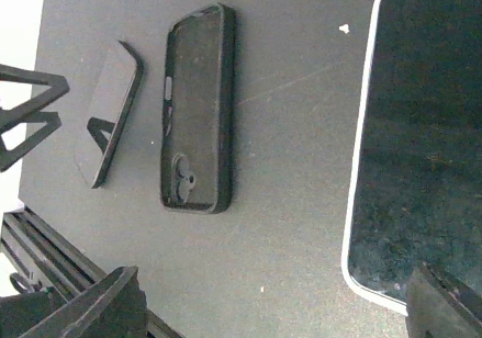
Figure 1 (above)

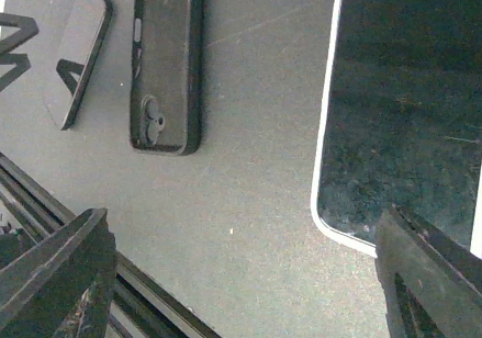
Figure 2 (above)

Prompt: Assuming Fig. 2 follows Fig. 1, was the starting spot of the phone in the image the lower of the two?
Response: yes

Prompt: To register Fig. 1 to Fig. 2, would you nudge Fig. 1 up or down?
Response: up

